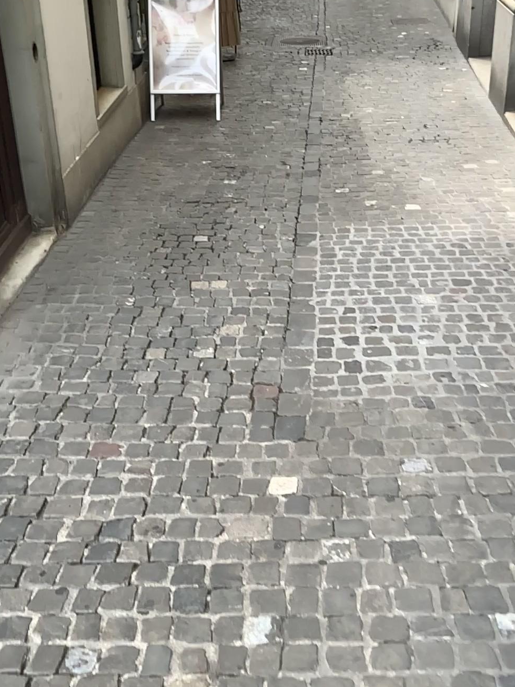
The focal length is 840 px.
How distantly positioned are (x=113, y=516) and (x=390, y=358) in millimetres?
1433

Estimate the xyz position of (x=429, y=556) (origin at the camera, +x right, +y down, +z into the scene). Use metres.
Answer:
(0.49, 0.60, 2.45)

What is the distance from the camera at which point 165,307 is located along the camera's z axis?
4.05 metres

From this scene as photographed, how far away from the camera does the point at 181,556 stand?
2.48m

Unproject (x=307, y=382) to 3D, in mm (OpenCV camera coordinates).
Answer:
(201, 155, 3405)

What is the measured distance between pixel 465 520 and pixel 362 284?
187 cm

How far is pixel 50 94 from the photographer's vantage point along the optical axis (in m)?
4.66

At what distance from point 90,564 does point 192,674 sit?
52 cm

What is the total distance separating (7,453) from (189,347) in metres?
1.00

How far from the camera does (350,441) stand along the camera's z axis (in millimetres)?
3016

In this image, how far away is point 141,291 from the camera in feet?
13.8

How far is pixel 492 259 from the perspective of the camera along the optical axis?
4481 millimetres

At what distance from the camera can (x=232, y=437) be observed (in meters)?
3.06

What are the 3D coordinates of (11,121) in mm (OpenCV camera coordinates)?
(-1301, -1169, 4381)

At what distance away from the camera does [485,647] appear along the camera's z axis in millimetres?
2134

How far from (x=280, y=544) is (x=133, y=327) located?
1627mm

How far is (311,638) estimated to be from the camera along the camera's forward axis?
2.18 meters
